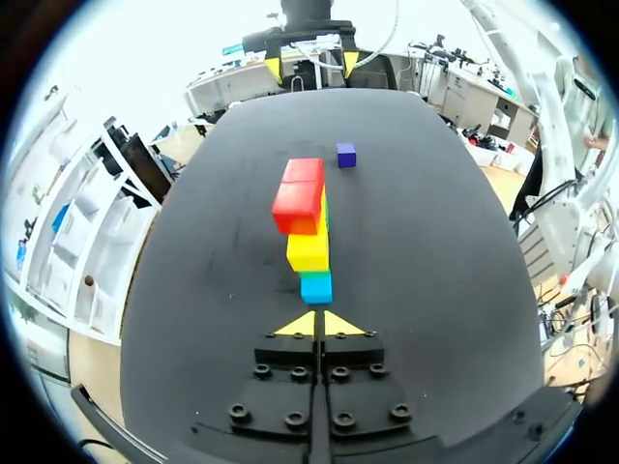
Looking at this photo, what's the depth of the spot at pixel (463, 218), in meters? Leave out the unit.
0.258
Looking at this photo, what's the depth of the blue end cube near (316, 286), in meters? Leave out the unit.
0.198
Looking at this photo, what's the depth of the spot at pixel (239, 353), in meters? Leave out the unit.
0.194
